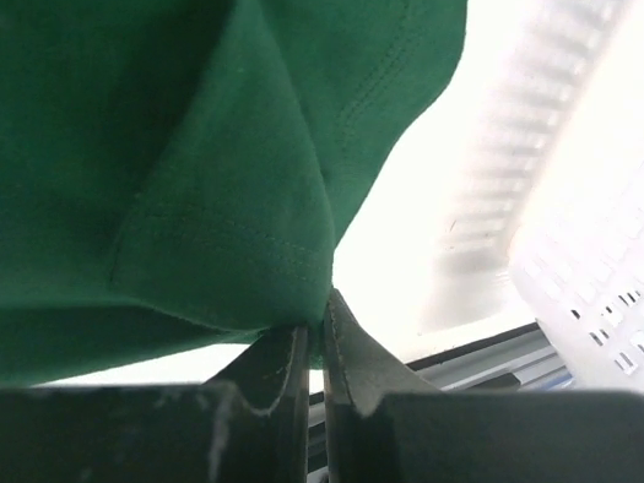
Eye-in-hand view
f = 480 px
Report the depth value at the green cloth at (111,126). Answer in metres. The depth is 0.108 metres.
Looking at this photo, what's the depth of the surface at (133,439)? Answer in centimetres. The surface at (133,439) sits about 3.0 centimetres away.
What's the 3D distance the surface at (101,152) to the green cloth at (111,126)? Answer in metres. Estimated: 0.007 metres.
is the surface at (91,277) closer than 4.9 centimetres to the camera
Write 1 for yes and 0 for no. 0
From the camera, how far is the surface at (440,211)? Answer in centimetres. About 19.1 centimetres from the camera.
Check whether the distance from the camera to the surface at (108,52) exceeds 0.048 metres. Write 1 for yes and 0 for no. 1
